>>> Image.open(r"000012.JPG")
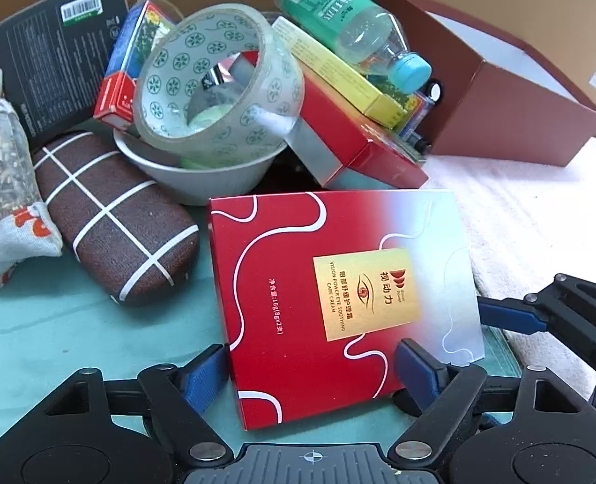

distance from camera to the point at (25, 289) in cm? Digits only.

16.1

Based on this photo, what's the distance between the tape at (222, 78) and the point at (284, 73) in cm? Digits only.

7.8

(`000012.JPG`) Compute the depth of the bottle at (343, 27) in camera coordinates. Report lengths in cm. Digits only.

23.4

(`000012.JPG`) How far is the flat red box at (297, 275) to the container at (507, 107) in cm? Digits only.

26.0

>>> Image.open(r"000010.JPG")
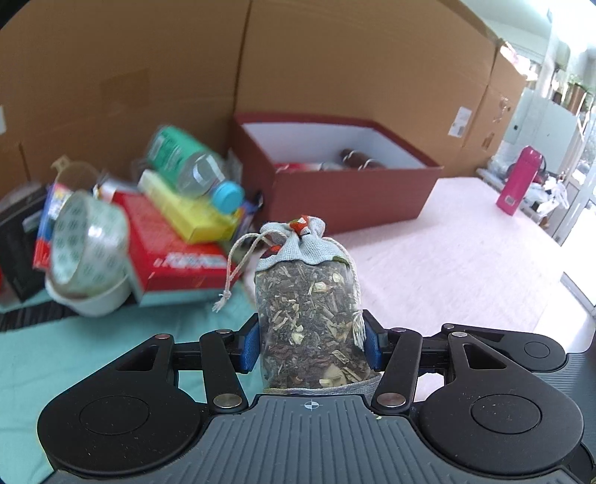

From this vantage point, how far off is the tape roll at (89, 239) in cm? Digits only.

17.2

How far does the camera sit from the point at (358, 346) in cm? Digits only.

12.2

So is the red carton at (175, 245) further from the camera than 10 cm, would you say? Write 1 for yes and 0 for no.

1

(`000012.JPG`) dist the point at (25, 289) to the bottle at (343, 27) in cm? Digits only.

28.3

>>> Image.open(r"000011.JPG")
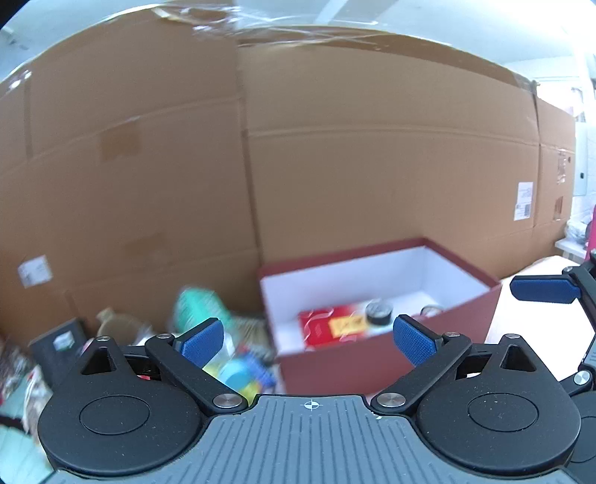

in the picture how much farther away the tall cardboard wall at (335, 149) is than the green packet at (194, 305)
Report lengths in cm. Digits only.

5.5

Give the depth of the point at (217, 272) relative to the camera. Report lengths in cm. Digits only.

39.9

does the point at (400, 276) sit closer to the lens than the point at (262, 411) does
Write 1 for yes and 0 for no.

0

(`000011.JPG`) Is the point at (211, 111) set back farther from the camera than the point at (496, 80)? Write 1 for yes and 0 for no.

0

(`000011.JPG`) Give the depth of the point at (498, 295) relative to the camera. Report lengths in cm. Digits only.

30.6

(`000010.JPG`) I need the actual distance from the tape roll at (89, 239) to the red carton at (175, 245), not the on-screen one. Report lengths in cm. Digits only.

8.5

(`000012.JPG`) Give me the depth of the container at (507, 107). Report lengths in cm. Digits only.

26.2

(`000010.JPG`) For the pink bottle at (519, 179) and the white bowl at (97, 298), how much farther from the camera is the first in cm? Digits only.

36.6

